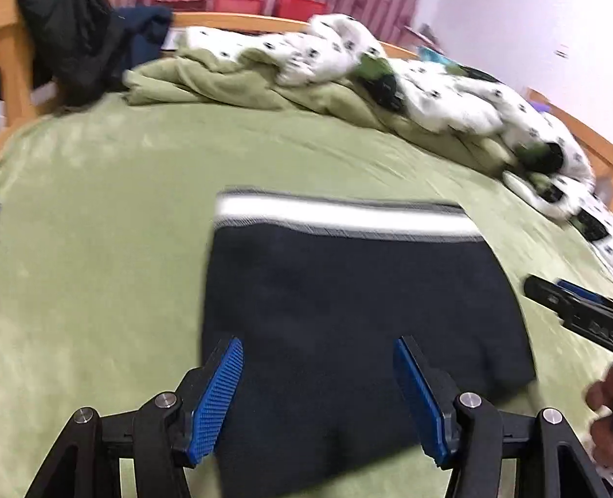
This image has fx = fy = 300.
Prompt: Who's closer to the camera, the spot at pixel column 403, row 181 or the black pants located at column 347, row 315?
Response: Pretty sure it's the black pants located at column 347, row 315.

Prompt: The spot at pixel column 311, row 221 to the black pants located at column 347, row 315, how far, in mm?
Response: roughly 105mm

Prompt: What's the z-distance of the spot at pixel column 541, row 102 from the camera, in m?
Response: It's 1.070m away.

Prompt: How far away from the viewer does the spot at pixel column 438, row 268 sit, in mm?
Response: I'd estimate 287mm.

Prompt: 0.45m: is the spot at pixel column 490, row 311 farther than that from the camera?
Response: No.

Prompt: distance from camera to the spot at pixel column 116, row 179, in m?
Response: It's roughly 0.369m from the lens.

